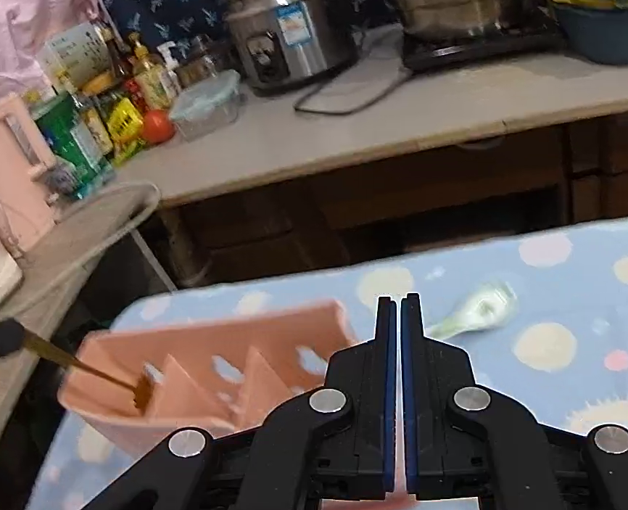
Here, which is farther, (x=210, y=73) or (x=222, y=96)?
(x=210, y=73)

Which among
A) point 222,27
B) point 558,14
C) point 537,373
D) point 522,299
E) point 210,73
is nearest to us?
point 537,373

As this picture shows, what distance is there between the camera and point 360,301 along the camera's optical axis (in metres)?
0.414

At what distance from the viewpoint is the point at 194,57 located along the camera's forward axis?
1.009 meters

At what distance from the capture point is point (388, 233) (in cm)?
108.5

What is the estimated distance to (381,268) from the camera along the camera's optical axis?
43.7 cm

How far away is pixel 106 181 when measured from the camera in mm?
860

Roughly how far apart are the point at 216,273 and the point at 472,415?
0.919m

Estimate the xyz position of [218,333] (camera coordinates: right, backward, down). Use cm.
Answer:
(-5.4, -24.6, 4.4)

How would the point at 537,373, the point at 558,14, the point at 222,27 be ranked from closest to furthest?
1. the point at 537,373
2. the point at 558,14
3. the point at 222,27

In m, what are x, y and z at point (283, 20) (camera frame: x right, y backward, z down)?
(-0.070, -0.756, -0.428)

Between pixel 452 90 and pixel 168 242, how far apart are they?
60.0cm

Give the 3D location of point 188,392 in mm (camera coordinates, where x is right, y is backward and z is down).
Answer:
(-82, -273, 88)

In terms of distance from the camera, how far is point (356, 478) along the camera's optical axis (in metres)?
0.064

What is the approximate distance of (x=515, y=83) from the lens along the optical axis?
576 millimetres

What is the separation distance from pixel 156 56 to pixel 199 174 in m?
0.511

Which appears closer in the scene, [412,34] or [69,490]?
[69,490]

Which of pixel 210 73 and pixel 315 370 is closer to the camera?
pixel 315 370

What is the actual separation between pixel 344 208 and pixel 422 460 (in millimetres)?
704

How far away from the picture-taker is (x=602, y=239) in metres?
0.347

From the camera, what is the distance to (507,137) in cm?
62.0

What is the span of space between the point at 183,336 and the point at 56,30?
3.740 ft

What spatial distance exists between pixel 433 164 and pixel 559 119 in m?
0.222
